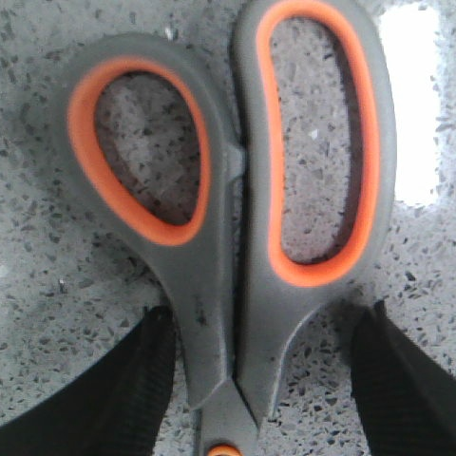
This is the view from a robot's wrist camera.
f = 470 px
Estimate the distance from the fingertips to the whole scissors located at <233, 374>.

0.014m.

